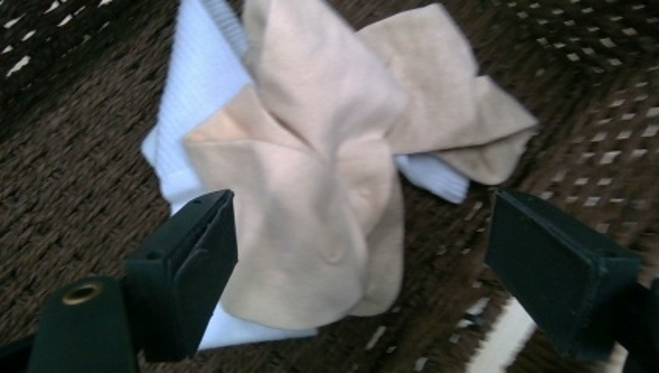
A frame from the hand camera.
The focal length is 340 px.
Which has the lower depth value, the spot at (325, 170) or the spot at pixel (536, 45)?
spot at (325, 170)
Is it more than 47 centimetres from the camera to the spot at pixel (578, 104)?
No
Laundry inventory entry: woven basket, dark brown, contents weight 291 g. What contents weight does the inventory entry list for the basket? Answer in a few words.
291 g
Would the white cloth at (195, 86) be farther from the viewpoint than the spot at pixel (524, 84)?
No
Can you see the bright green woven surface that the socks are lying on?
The woven surface under the socks is dark brown, not bright green.
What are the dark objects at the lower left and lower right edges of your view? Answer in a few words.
Your gripper's jaws
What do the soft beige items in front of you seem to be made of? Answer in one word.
Fabric
